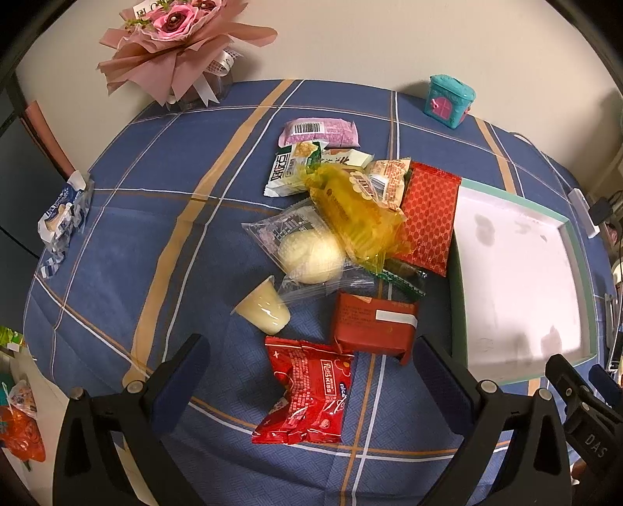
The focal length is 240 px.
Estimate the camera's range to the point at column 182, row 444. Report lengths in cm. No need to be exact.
15 centimeters

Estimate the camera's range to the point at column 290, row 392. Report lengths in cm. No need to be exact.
14 centimeters

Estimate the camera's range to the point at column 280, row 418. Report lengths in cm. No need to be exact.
13 centimeters

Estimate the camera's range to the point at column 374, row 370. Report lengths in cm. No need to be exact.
18 centimeters

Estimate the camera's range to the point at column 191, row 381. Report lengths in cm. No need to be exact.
8 centimeters

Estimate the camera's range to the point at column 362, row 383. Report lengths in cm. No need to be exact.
18 centimeters

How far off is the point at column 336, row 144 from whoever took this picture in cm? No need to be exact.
28 centimeters

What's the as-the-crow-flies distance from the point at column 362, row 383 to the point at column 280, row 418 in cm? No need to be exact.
8 centimeters

